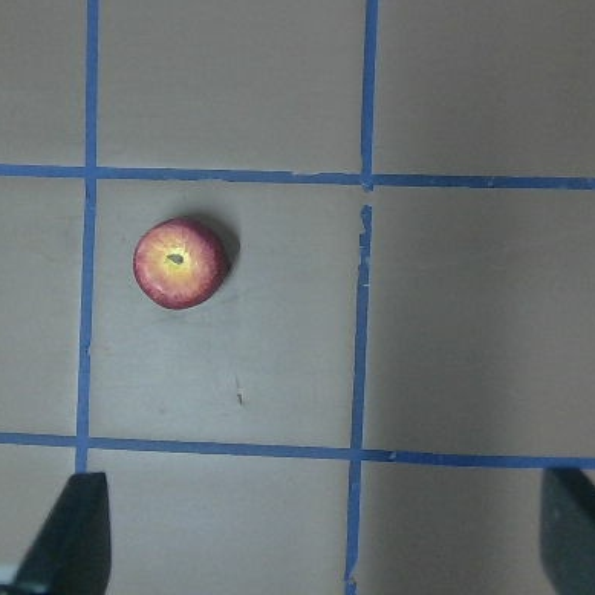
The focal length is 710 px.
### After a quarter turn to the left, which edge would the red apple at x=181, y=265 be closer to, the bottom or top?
bottom

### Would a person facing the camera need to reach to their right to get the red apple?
yes

